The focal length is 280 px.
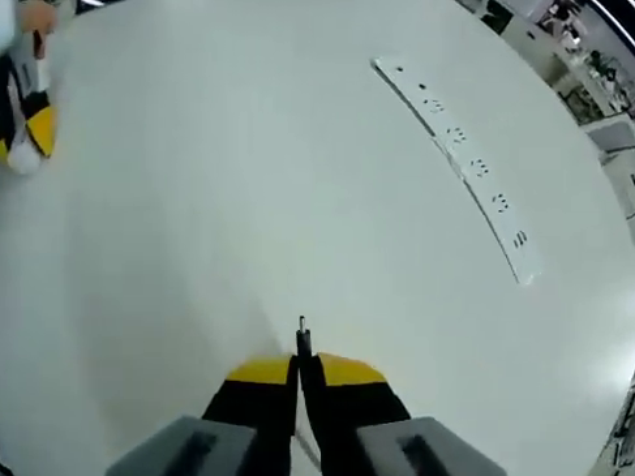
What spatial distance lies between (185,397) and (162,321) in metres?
0.052

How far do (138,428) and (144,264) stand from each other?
0.387 ft

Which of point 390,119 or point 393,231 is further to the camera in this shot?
point 390,119

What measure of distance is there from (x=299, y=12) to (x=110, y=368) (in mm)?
478

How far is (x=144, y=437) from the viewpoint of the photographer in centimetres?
12.0

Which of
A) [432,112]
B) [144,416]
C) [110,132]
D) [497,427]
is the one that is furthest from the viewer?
[432,112]

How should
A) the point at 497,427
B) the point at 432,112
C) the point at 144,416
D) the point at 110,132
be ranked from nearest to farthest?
the point at 144,416
the point at 497,427
the point at 110,132
the point at 432,112

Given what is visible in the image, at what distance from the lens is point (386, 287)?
189 mm

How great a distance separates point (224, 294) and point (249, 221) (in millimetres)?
53

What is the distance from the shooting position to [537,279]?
0.726 ft

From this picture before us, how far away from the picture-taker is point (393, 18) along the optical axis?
35.6 cm

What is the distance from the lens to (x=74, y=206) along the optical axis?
0.529ft

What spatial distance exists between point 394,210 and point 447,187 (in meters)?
0.068

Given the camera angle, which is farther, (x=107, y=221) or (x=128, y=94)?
(x=128, y=94)

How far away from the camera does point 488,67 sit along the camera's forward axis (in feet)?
1.218

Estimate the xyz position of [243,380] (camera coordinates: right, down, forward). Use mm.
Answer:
(-26, 50, 85)

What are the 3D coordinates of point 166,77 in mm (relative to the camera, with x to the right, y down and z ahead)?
(-158, -170, 222)

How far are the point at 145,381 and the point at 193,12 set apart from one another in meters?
0.468

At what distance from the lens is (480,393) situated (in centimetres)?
17.2

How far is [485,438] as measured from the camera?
0.158 meters

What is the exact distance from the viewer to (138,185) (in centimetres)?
17.9

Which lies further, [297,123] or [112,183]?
[297,123]

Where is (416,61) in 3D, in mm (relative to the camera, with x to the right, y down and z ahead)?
(140, -242, 305)
